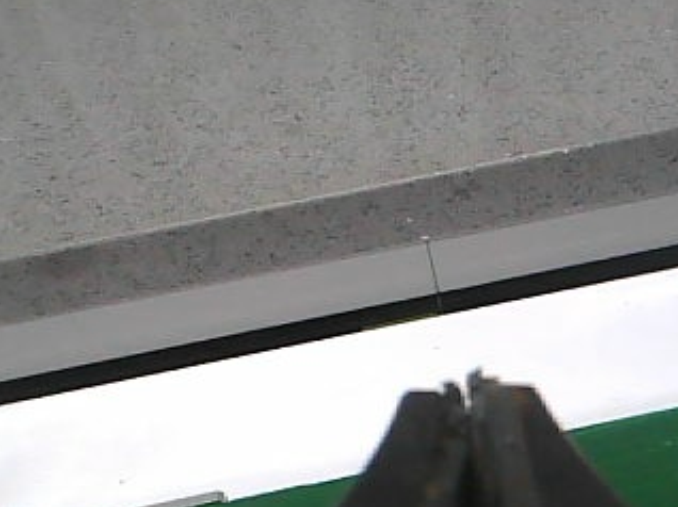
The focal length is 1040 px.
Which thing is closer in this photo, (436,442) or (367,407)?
(436,442)

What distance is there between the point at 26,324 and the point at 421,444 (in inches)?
20.73

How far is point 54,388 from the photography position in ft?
2.05

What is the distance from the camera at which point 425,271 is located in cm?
59.0

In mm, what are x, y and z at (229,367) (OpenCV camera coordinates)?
(-61, 64, 606)

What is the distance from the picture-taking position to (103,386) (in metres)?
0.62

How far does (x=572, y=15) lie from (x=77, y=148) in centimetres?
31.7

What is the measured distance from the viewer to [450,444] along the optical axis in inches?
4.01

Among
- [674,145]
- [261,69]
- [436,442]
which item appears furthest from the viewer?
[261,69]

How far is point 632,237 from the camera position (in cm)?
58.0

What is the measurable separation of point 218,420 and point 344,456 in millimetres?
80

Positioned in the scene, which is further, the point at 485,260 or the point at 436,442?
the point at 485,260

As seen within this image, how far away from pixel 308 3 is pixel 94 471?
367mm

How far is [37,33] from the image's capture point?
81.4cm

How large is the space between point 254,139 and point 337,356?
0.13 metres

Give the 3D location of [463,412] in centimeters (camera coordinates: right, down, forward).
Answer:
(1.4, 1.8, 11.6)

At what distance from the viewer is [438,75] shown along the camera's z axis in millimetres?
629

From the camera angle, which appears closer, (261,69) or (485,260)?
(485,260)

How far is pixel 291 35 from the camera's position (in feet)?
2.37

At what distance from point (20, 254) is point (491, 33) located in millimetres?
311

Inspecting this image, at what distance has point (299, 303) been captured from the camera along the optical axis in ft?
1.97

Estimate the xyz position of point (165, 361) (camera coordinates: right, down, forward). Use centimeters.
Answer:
(-9.9, 6.1, 62.0)

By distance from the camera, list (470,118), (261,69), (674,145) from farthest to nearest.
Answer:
(261,69) → (470,118) → (674,145)
